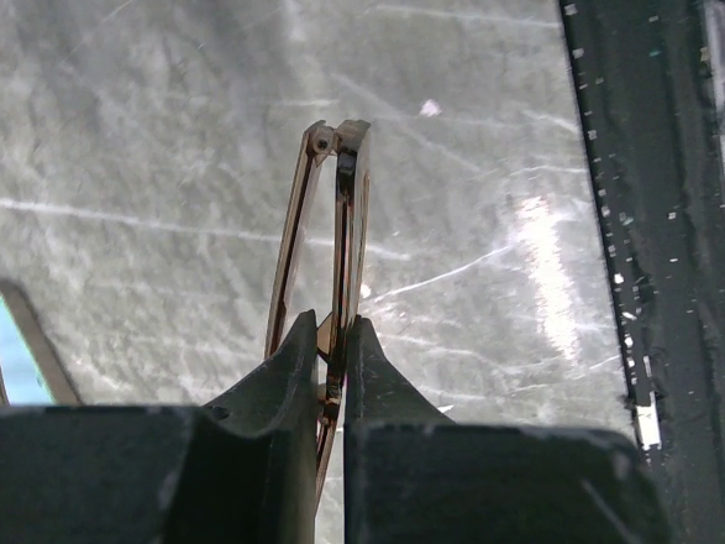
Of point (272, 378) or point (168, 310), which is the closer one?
point (272, 378)

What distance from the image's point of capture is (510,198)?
26.3 centimetres

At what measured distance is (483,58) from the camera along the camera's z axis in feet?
0.813

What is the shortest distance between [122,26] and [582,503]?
310mm

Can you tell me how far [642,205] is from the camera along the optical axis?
25.6cm

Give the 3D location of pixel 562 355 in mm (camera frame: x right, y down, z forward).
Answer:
(117, 49, 282)

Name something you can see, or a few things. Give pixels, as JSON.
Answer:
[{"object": "sunglasses", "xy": [345, 218]}]

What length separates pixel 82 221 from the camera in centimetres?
28.9

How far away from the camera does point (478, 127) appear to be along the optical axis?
0.256 meters

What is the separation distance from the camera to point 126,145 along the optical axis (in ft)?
0.905

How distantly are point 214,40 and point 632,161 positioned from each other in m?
0.231

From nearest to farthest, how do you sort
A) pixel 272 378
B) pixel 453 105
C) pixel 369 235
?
1. pixel 272 378
2. pixel 453 105
3. pixel 369 235

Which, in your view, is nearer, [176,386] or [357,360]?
[357,360]

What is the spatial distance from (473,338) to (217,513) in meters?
0.257

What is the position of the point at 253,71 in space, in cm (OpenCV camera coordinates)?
(-5.9, -10.8, 26.0)

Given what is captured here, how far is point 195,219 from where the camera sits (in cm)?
28.2

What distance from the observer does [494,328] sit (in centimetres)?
28.2

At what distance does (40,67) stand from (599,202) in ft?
1.050
